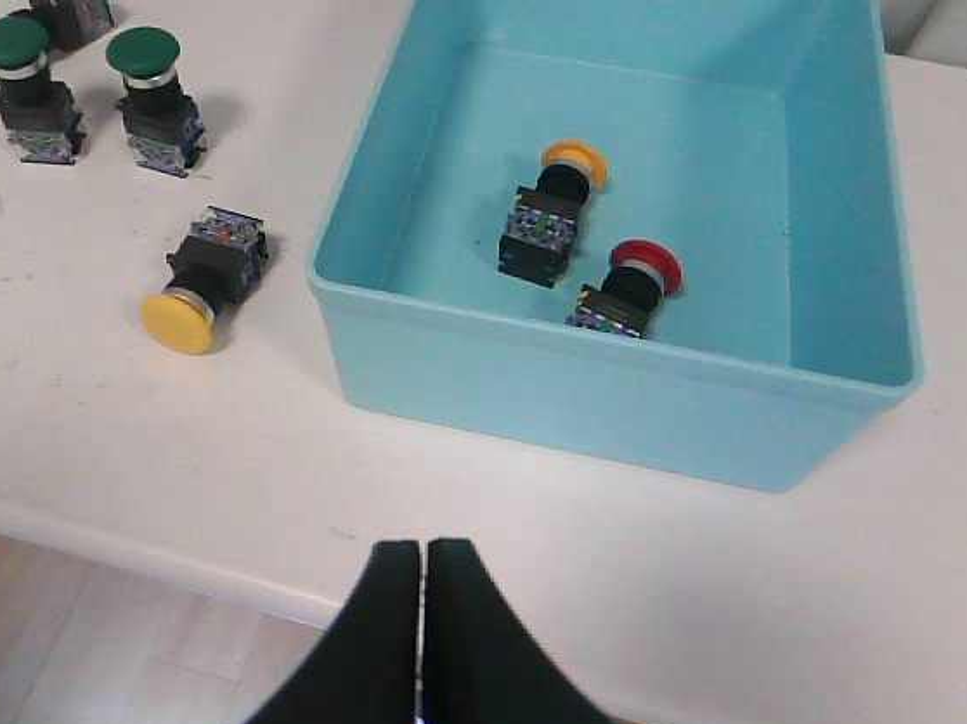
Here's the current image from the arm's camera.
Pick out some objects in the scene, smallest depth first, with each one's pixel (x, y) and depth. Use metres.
green push button switch: [148, 51]; 0.458 m
blue plastic bin: [751, 139]; 0.534 m

